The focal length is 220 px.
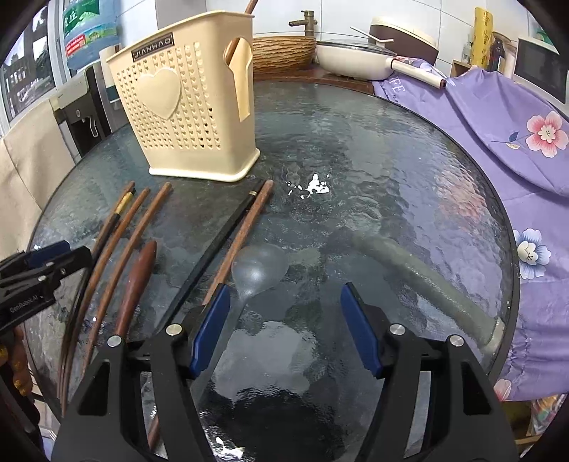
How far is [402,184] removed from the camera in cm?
20.0

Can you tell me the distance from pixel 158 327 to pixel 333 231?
0.142 m

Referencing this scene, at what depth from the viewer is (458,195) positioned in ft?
0.629

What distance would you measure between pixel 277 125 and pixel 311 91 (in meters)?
0.239

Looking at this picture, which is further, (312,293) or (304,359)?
(312,293)

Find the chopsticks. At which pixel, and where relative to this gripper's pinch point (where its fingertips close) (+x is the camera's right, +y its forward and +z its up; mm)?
(134, 234), offset (-130, 28, 32)

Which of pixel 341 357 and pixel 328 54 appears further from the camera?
pixel 328 54

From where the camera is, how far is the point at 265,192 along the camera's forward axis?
0.596 feet

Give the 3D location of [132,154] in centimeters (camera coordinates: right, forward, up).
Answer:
(-24.6, 27.8, 12.3)

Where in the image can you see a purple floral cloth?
(498,117)

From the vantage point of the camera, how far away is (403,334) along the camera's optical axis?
67 mm

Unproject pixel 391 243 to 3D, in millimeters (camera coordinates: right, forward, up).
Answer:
(82, 153, -11)

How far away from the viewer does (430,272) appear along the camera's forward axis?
0.443 ft

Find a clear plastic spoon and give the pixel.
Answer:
(257, 270)

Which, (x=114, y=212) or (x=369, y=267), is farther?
(x=114, y=212)

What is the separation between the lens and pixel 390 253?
14.8cm

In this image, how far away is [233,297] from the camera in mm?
131

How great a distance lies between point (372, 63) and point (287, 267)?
67.7 centimetres

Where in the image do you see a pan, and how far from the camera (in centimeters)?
(355, 60), 48.6 centimeters

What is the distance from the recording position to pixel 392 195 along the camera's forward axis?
0.190 m

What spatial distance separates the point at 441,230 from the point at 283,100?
367mm
